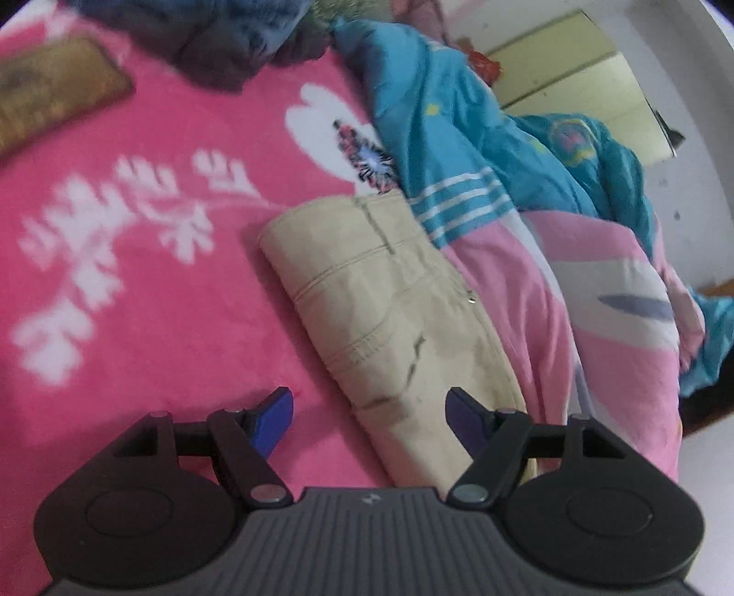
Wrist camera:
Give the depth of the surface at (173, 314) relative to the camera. ~5.3 in
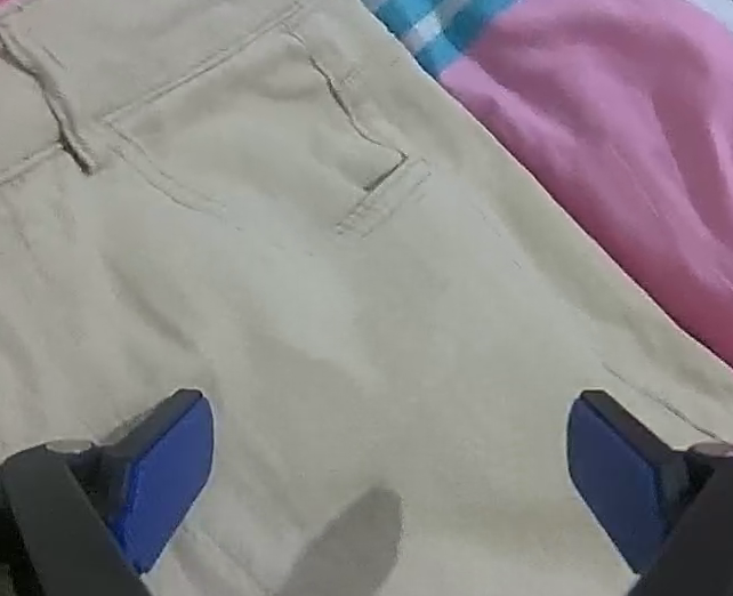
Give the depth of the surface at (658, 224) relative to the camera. ~13.9 in
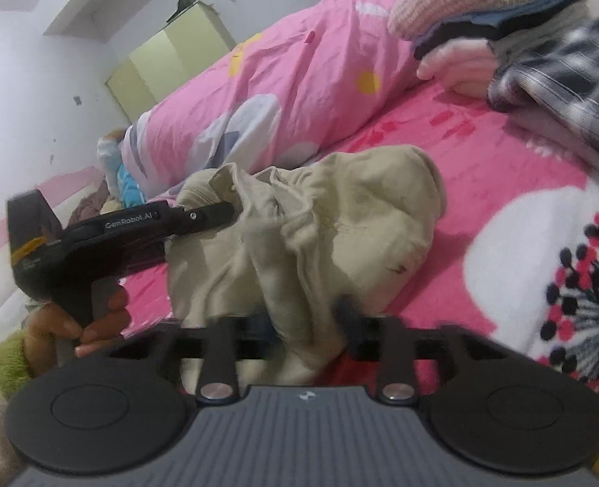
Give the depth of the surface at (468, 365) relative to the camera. ~2.5 in
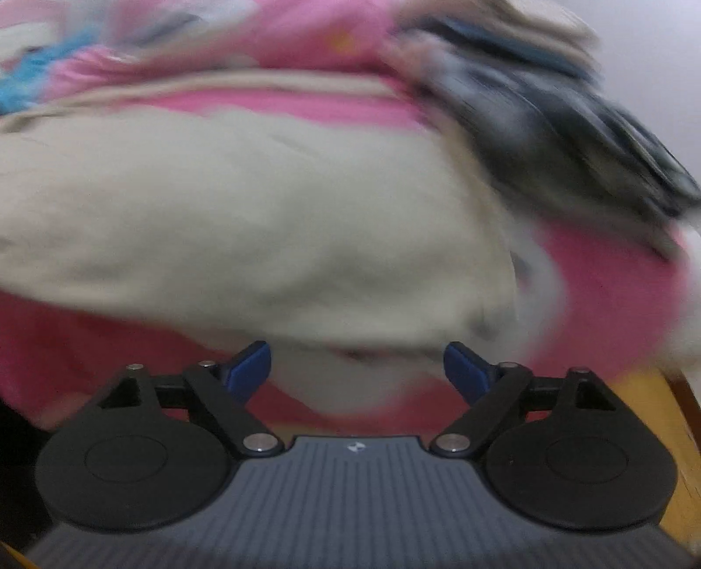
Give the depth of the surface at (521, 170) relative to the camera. ~6.4 in
